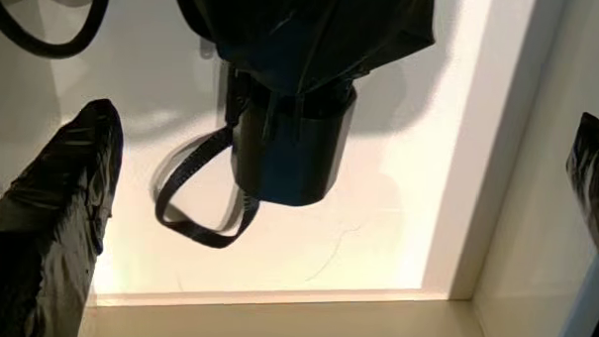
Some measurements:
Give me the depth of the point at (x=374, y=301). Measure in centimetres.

The depth is 30.9 cm.

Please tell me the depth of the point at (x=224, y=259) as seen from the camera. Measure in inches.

The depth is 11.1 in.

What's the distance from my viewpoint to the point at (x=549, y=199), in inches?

9.4 in or so.

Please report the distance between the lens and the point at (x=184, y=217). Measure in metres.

0.266 m, roughly.

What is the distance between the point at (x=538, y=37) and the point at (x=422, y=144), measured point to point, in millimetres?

It's about 59 mm.

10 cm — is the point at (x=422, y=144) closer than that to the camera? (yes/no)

No

